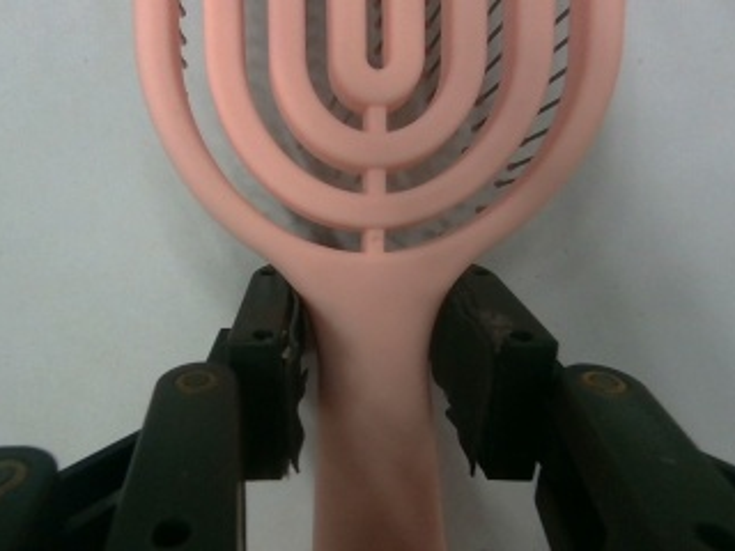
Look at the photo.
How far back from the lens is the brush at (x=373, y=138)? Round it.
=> 3 inches.
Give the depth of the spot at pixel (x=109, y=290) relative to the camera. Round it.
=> 4 inches.
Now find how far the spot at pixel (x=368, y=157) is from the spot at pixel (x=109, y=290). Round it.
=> 3 inches.
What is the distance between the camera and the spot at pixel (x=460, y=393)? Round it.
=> 3 inches.
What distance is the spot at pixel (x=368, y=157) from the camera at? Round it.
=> 3 inches.
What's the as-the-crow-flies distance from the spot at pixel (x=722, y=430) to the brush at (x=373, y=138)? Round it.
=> 4 inches.
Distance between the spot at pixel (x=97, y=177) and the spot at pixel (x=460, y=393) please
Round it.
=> 3 inches.
